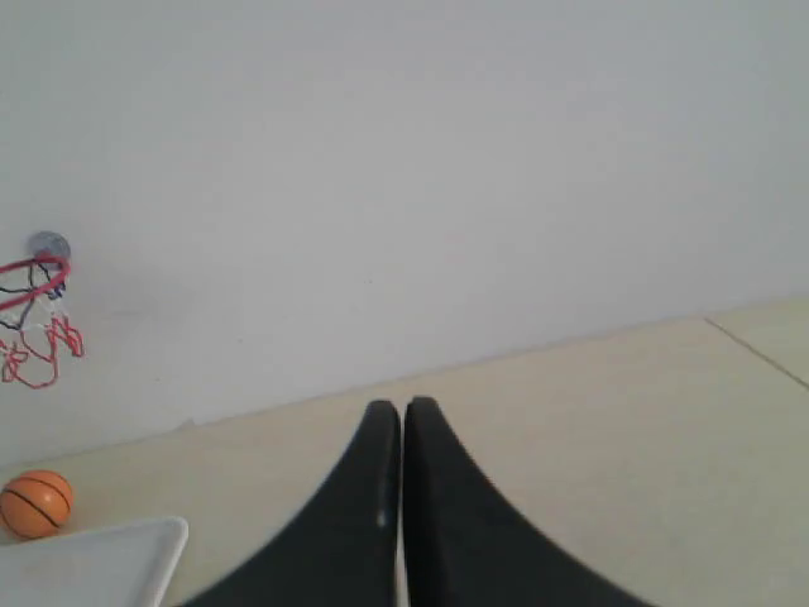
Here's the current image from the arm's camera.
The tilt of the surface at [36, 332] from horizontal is 79 degrees.
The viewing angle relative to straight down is 70 degrees.
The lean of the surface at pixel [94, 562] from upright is 89 degrees.
